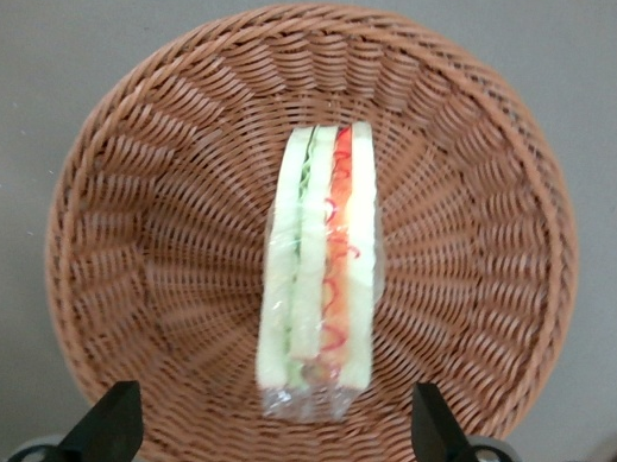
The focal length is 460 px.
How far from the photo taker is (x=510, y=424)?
26.1cm

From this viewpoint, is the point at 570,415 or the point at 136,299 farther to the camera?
the point at 570,415

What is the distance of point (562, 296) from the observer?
0.817 ft

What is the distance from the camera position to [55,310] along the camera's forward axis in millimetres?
259

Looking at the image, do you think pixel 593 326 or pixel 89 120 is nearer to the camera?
pixel 89 120

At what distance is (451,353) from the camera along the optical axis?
301mm

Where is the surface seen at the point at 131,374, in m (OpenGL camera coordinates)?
(-0.109, -0.088, -0.281)

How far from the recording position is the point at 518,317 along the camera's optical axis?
0.268m

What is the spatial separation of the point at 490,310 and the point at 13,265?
314 mm

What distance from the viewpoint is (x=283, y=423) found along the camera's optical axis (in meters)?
0.311

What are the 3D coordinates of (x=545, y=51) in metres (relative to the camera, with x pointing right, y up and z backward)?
(0.148, 0.112, -0.287)

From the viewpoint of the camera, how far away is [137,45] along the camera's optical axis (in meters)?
0.288

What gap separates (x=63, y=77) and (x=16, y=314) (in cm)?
16.1

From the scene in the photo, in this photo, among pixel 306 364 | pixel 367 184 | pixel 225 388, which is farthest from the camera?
pixel 225 388

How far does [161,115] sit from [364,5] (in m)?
0.140

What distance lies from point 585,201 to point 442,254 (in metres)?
0.106

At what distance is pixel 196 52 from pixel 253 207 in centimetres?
9.5

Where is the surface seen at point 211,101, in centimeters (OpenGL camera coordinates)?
(-5.7, 7.5, -27.1)

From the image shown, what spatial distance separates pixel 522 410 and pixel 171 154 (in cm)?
25.6

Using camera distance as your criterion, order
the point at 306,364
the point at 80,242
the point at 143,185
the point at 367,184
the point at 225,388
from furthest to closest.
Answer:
the point at 225,388 > the point at 143,185 > the point at 80,242 > the point at 367,184 > the point at 306,364

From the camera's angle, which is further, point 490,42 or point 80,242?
point 490,42

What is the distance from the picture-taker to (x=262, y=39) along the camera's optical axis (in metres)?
0.238

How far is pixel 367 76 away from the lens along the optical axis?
26.1 centimetres
